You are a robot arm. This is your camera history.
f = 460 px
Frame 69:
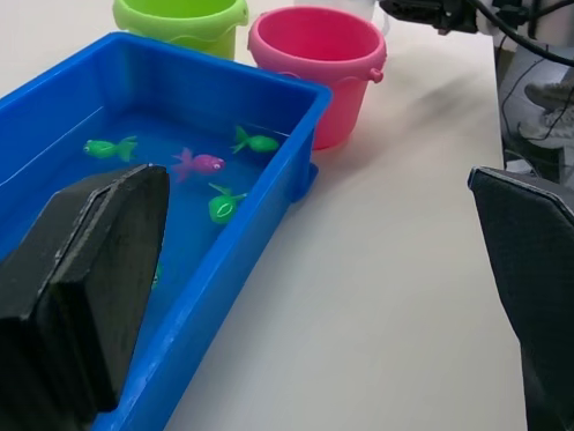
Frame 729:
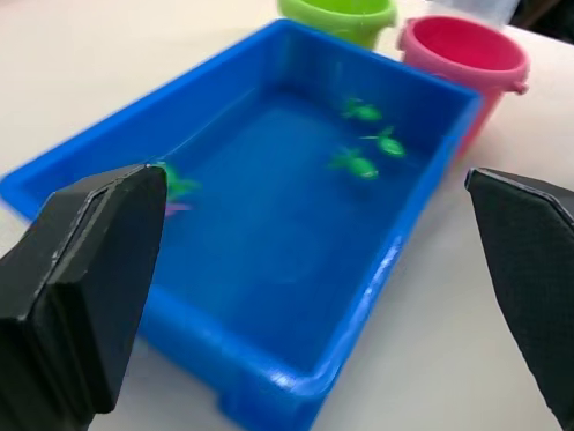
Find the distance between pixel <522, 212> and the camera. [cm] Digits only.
7.8
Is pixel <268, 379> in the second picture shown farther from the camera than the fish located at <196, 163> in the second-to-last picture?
No.
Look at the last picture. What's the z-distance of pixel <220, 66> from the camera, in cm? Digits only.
32.3
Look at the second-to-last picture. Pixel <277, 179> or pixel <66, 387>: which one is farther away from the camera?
pixel <277, 179>
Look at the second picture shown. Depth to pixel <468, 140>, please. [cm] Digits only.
38.1
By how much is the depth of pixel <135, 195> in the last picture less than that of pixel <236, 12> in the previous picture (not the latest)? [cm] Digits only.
28.4
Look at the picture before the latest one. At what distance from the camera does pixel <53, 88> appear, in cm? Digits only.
29.6
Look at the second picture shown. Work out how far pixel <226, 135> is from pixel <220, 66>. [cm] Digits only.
6.3
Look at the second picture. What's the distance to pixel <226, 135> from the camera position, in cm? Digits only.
36.9
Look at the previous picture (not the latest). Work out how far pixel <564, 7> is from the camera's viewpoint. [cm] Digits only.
33.6
